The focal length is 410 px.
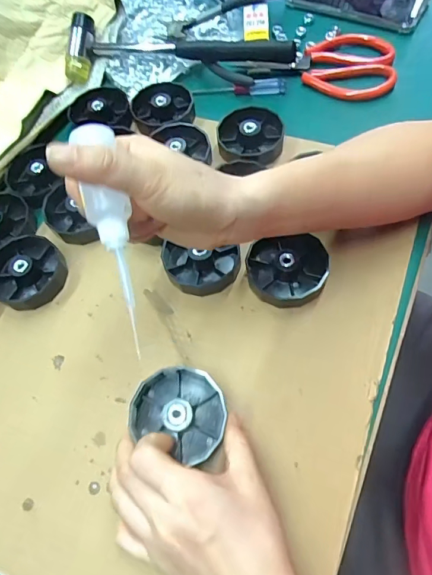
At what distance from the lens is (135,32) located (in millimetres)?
510

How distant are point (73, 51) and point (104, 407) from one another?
1.317ft

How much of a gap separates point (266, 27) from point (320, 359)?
378mm

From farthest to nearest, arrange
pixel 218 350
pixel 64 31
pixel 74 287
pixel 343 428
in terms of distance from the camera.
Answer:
pixel 64 31 → pixel 74 287 → pixel 218 350 → pixel 343 428

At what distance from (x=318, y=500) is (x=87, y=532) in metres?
0.163

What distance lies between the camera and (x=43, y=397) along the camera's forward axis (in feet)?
1.097

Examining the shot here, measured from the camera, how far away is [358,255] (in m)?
0.365

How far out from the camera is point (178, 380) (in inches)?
12.34

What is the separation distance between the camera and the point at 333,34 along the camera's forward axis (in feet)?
1.582

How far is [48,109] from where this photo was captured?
473mm

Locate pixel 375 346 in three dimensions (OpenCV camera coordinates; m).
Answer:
(0.127, 0.047, 0.328)

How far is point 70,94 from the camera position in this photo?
0.472 meters

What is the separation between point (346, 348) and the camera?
329 millimetres

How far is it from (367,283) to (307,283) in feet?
0.173

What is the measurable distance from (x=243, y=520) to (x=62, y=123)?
414 mm

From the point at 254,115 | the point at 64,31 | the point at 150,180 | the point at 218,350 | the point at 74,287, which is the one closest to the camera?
the point at 150,180

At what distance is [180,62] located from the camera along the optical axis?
476 millimetres

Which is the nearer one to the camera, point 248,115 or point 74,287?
point 74,287

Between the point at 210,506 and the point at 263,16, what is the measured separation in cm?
50.0

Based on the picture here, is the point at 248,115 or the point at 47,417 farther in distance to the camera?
the point at 248,115

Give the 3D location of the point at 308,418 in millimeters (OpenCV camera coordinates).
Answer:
(70, 98, 310)

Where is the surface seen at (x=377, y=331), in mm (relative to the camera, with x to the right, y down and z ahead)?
(130, 36, 333)

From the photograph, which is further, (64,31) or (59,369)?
(64,31)
